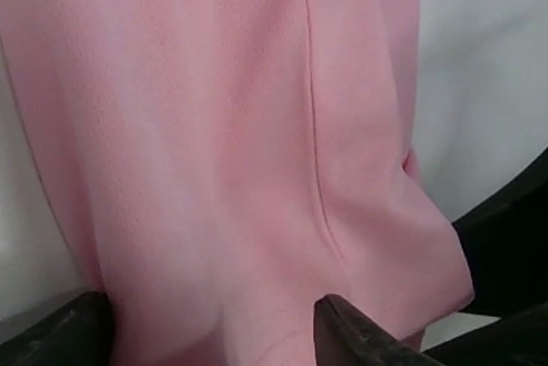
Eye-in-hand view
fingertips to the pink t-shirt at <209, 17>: 7.4 centimetres
